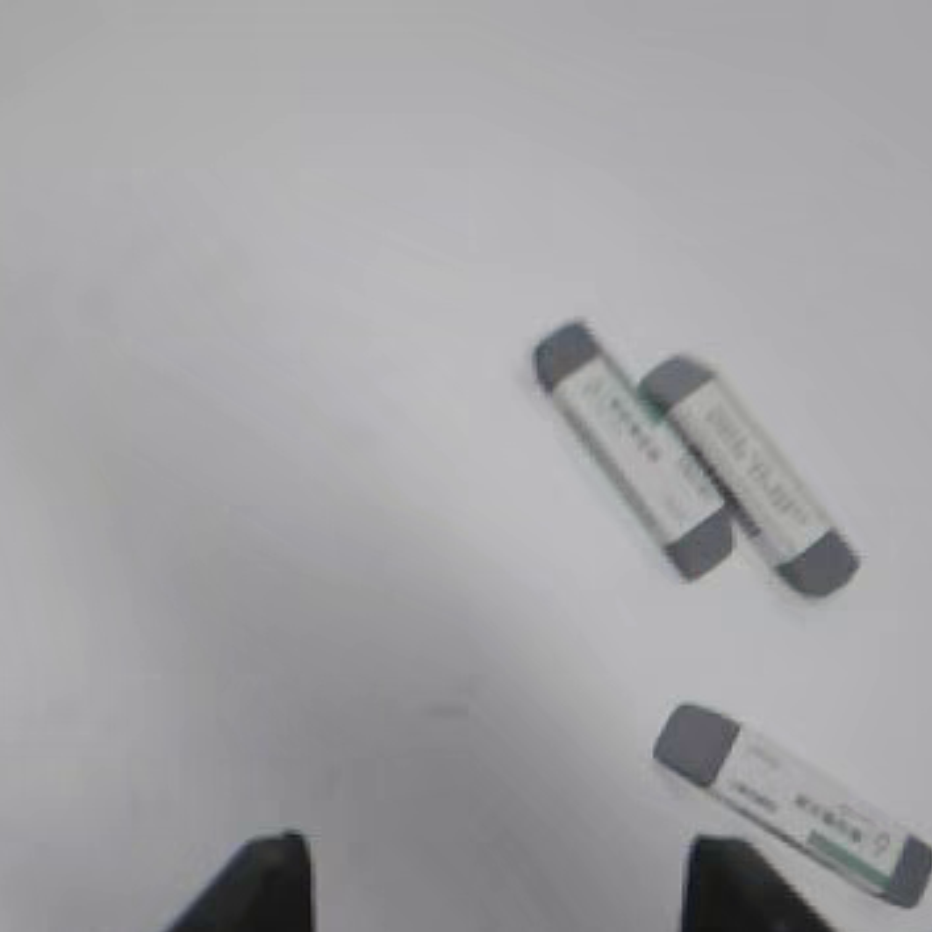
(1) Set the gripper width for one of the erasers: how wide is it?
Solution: 18 millimeters.
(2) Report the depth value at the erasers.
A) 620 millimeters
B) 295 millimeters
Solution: B)
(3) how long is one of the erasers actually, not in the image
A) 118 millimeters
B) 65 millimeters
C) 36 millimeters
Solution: B)
